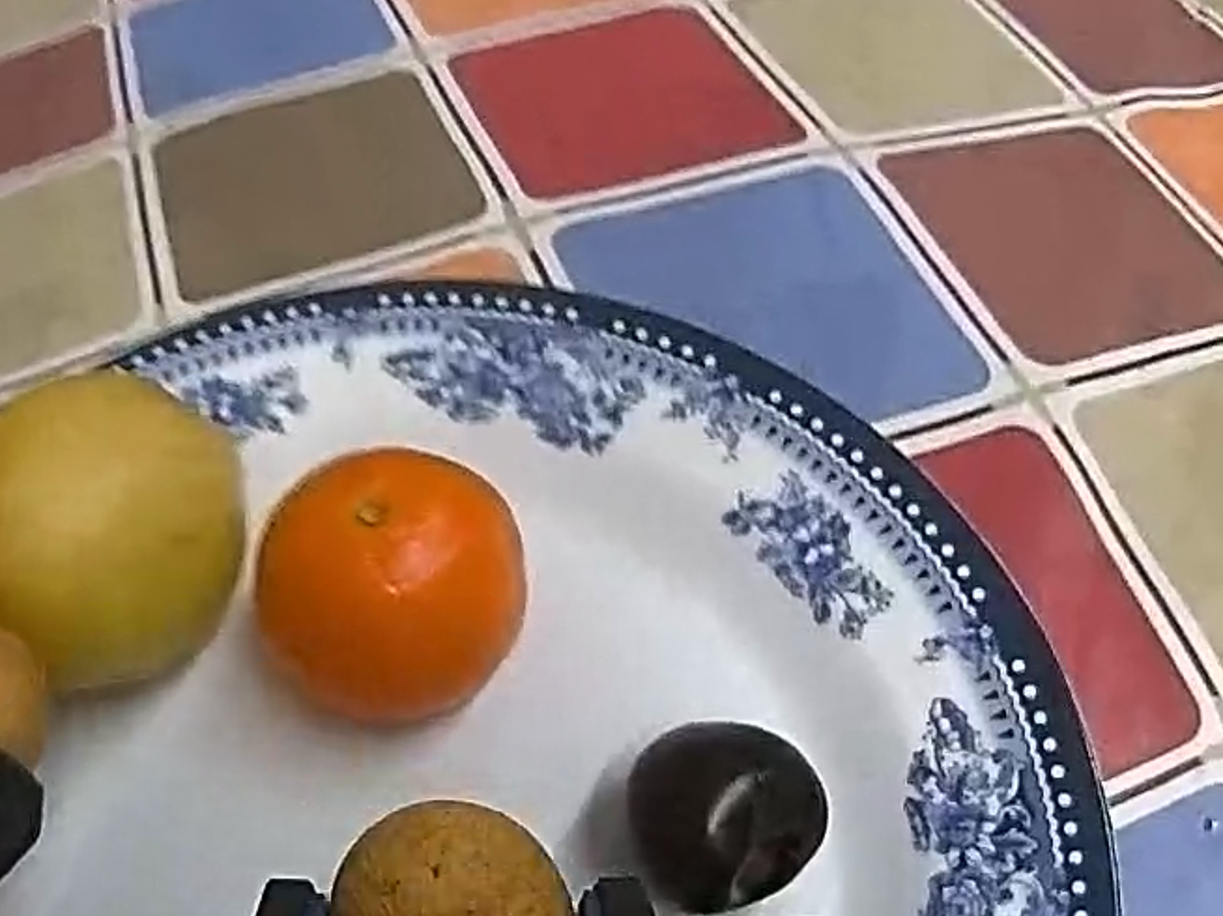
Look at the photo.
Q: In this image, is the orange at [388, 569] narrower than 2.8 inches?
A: yep
